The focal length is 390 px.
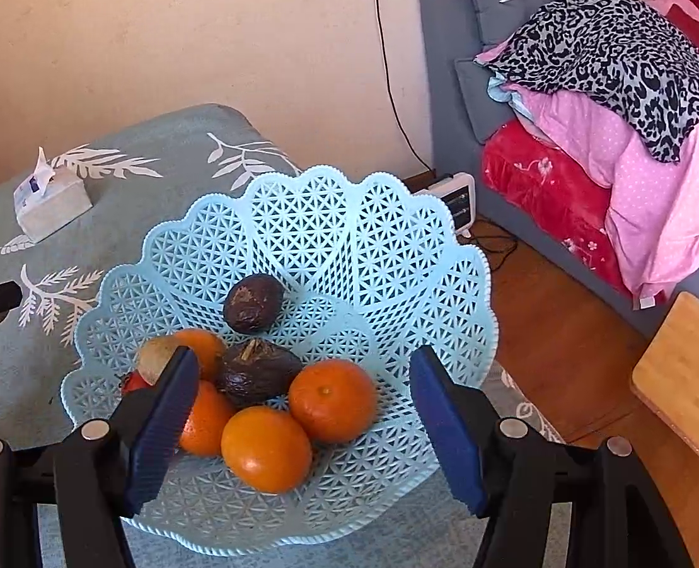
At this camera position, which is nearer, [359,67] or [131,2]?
[131,2]

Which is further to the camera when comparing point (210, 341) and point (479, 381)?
point (210, 341)

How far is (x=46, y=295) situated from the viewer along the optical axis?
0.275 m

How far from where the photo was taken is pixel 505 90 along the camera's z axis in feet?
3.751

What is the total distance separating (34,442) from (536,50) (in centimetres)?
152.5

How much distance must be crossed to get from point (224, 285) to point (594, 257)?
113.8cm

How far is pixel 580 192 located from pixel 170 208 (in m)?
1.112

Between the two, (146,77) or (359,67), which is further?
(359,67)

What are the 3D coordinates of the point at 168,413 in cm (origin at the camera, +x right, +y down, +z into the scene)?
(-4.4, 3.3, 8.6)

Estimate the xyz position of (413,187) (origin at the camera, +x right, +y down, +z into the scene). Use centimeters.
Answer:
(28.2, -41.2, 163.3)

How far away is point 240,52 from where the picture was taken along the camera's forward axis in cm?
103.5

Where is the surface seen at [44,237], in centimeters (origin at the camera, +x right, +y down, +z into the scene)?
(-35.3, -4.8, 34.8)

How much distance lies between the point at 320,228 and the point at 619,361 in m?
1.120

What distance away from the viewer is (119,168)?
0.456m

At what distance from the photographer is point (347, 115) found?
4.410ft

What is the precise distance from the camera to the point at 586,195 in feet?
3.228

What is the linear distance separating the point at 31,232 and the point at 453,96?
142.1 cm

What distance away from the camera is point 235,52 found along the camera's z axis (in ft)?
3.381

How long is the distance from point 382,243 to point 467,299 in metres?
0.072

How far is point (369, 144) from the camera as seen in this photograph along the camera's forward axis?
1.457 metres

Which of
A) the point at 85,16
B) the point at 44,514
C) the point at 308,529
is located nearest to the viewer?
the point at 308,529

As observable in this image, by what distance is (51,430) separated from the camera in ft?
0.591

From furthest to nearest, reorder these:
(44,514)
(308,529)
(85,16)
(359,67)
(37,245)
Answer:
(359,67) → (85,16) → (37,245) → (44,514) → (308,529)
